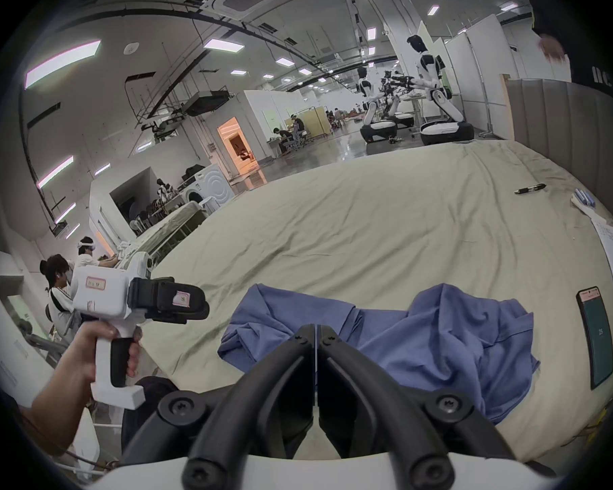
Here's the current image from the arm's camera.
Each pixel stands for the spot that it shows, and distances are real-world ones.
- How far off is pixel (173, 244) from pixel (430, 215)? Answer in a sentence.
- A straight line from pixel (430, 215) to pixel (173, 244) would be 246.3 centimeters long.
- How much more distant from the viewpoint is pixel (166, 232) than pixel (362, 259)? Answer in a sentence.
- The depth gap between pixel (362, 259) and the farther pixel (166, 232) is 129.1 centimeters.
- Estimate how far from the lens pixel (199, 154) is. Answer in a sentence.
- The camera sees pixel (199, 154) at a depth of 662.0 centimeters.
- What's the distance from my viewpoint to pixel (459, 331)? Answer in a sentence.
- Measured from the camera, pixel (459, 331) is 16.0 centimeters away.
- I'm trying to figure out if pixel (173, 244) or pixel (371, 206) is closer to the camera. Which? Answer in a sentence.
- From the camera's viewpoint, the closer of pixel (173, 244) and pixel (371, 206) is pixel (371, 206).
